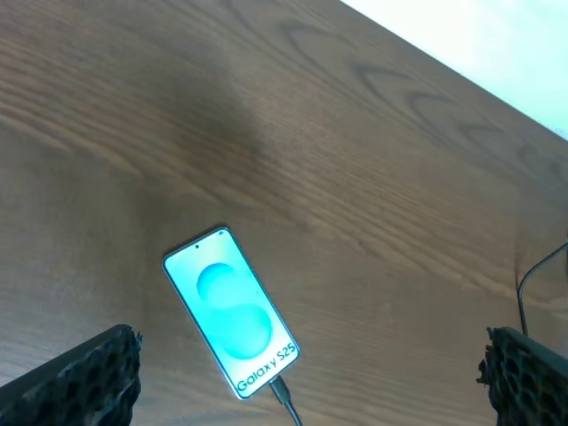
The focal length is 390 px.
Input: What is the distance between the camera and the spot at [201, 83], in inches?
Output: 16.4 in
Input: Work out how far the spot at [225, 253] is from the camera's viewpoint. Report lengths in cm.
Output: 36.6 cm
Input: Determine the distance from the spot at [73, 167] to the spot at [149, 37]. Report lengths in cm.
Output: 16.1 cm
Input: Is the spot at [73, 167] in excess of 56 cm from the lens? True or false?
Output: False
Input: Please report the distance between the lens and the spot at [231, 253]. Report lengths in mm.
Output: 368 mm
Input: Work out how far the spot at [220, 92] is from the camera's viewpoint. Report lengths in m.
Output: 0.422 m
